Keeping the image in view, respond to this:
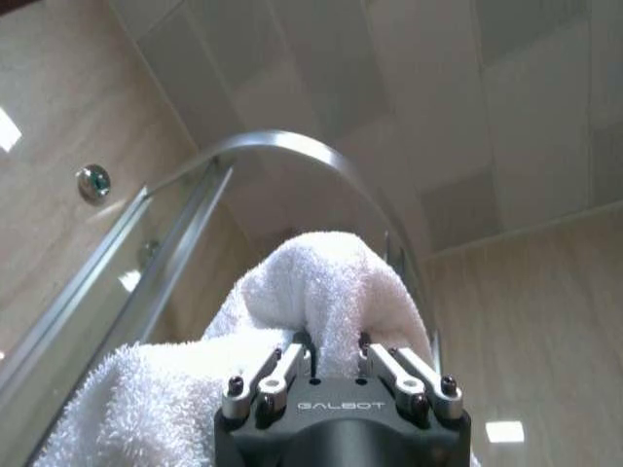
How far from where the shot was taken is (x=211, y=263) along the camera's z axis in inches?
57.33

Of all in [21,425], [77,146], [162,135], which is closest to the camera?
[21,425]

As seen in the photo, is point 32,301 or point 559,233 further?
point 559,233

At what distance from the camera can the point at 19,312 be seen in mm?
845

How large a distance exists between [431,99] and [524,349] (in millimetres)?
763

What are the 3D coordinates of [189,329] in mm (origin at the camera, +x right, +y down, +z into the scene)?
(-505, 276, 1270)

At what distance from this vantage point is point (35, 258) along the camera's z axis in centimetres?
89.3

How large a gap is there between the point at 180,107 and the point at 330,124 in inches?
26.82

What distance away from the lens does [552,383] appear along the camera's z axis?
3.371 feet

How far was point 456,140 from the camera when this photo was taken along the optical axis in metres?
1.244

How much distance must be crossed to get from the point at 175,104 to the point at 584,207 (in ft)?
5.831

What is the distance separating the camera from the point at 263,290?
8.88 inches

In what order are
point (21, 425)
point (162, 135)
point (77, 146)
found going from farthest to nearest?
point (162, 135), point (77, 146), point (21, 425)

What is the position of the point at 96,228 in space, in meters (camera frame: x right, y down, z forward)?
(-0.727, -0.025, 1.047)

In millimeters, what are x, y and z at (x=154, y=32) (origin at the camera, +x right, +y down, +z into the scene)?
(-643, -620, 1260)

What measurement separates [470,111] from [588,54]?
360mm

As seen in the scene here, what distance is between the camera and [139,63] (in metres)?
1.343

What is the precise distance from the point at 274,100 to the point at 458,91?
2.345 ft

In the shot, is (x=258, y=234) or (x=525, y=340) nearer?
(x=525, y=340)

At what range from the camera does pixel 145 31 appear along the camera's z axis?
1.268 m

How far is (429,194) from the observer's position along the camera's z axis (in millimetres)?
1382

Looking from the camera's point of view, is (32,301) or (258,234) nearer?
(32,301)

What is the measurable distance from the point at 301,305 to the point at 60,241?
3.496ft
